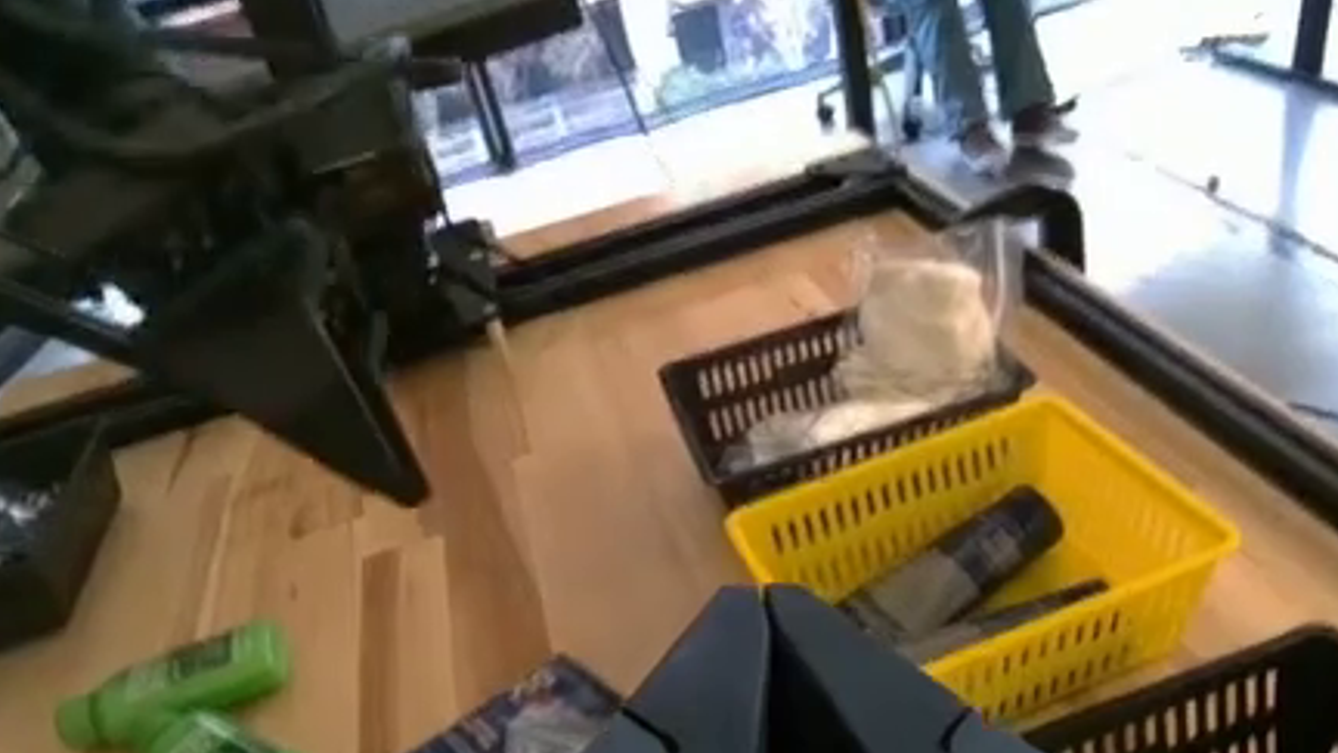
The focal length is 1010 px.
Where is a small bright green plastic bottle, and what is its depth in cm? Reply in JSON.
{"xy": [230, 667], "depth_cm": 44.5}
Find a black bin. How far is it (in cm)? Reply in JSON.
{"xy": [1289, 711], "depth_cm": 30.7}
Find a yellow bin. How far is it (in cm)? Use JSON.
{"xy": [822, 537], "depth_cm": 41.5}
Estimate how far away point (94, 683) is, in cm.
49.0
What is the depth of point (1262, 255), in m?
2.199
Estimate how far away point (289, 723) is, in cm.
43.8
